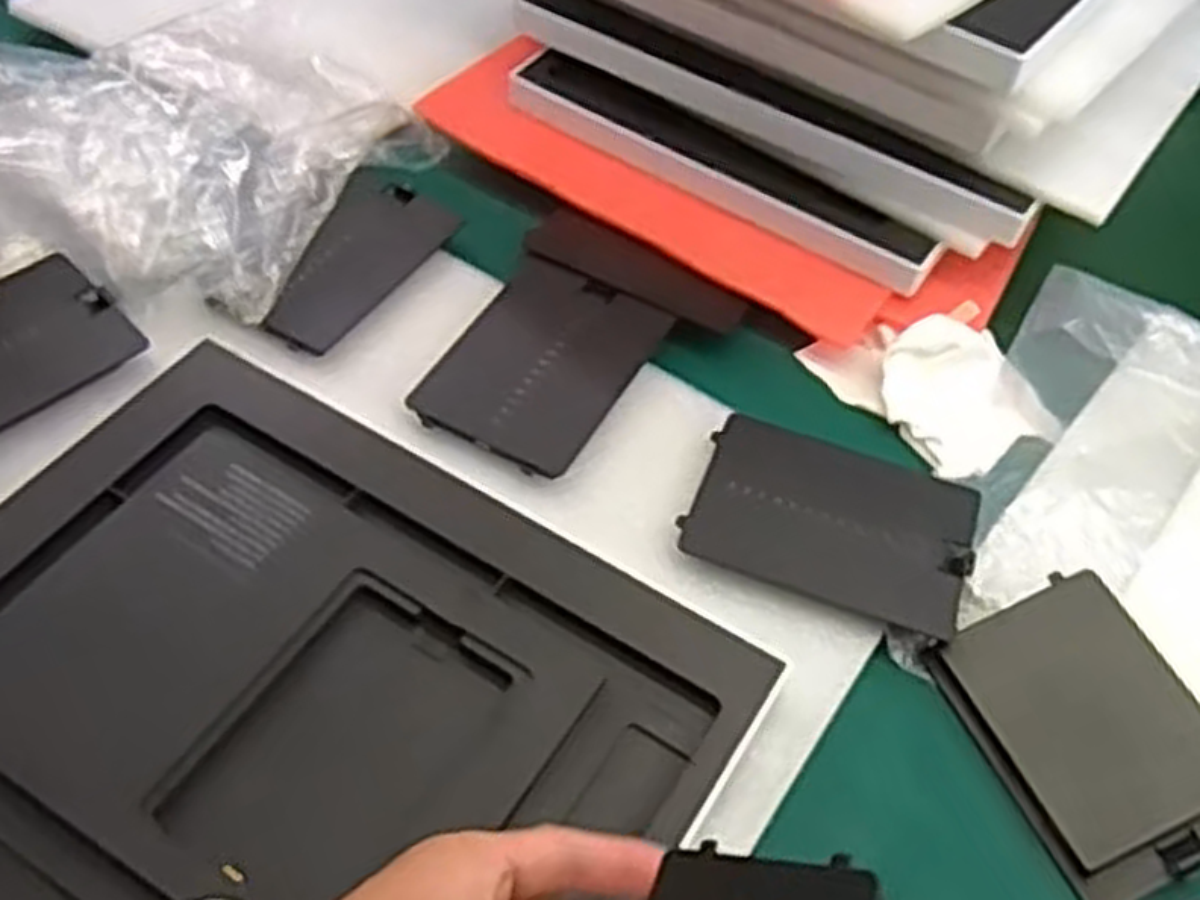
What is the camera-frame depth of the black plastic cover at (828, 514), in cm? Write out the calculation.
Opposite edges: (700, 482), (970, 569)
Physical size across the line of sight ≈ 12.5 cm
Size in pixels = sqrt((970 - 700)^2 + (569 - 482)^2) = 284 px
Focal length ≈ 1190 px
Depth = focal length * physical size / size in pixels = 1190 * 12.5 / 284 = 52.4 cm
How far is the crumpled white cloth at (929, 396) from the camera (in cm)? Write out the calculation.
Opposite edges: (795, 353), (1061, 430)
Physical size across the line of sight ≈ 13.6 cm
Size in pixels = sqrt((1061 - 795)^2 + (430 - 353)^2) = 277 px
Depth = focal length * physical size / size in pixels = 1190 * 13.6 / 277 = 58.4 cm
